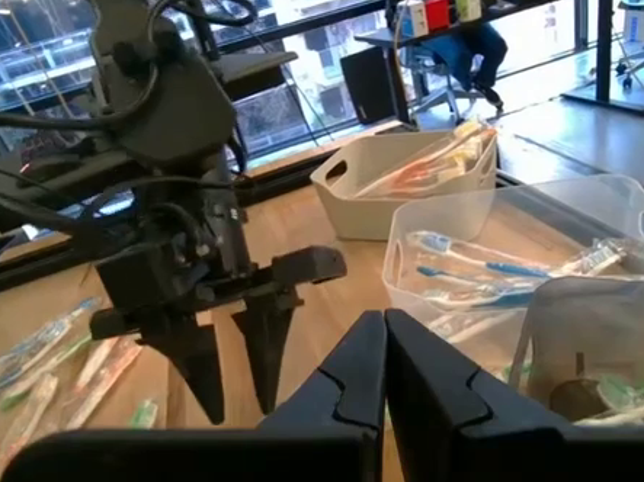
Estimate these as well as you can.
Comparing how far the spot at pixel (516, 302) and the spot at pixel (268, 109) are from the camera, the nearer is the spot at pixel (516, 302).
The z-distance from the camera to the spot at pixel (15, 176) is 96 centimeters.
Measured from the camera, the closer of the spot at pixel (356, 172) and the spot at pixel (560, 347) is the spot at pixel (560, 347).
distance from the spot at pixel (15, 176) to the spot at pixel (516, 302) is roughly 98 centimeters
